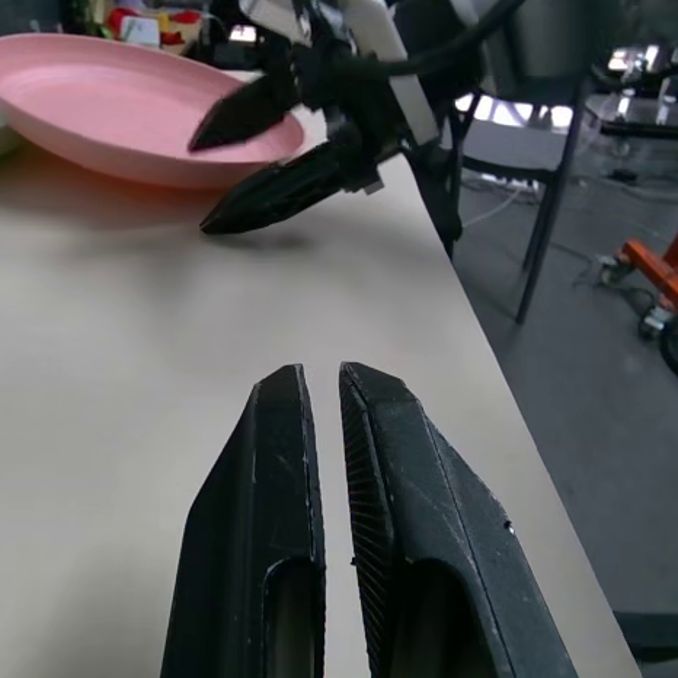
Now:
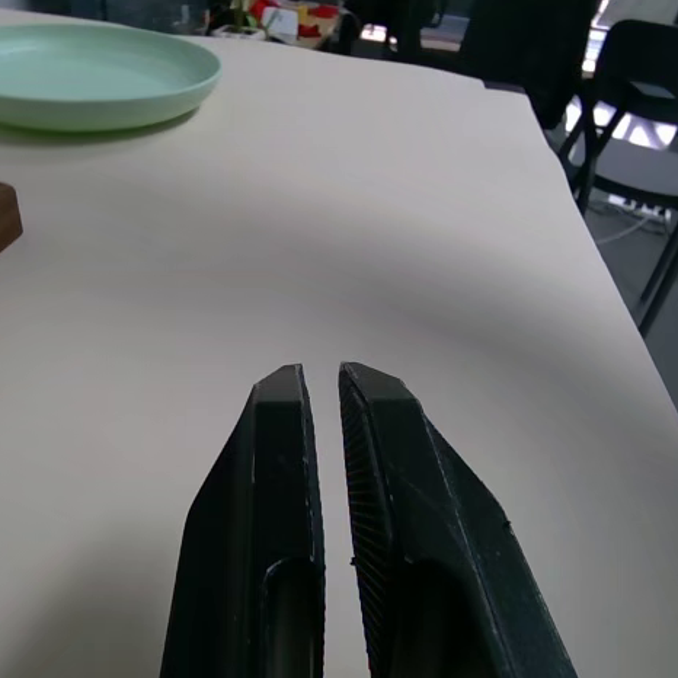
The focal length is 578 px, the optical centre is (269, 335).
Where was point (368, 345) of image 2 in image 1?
[216, 408]
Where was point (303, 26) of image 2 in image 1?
[165, 34]
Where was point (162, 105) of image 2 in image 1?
out of view
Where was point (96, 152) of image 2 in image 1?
out of view
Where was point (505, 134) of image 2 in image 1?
hidden
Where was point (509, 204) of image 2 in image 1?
[366, 217]
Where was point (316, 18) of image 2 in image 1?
[178, 24]
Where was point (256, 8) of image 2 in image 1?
[113, 18]
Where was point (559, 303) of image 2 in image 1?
[417, 324]
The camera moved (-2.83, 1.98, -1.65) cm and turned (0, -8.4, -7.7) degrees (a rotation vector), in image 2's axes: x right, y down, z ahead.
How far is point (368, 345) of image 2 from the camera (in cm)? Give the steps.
Same point in image 1: (216, 408)
Lens distortion: small
Corrected for the turn = (216, 408) rotated by (0, 8.4, 7.7) degrees = (291, 406)
Disparity in x = 291 - 368 = -77 px
Pixels from centre = 291 - 269 = 22 px
Depth = (focal length · move right - pixels from centre · move ahead) / disparity = (578 · (-2.83) - 22 · (-1.65)) / (-77) = (-1635.74 - (-36.3)) / (-77) = -1599.44 / (-77) = 20.8 cm
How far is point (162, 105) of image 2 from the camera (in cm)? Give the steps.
Same point in image 1: out of view, so can't triangulate
Depth by eye ≈ 34.5 cm
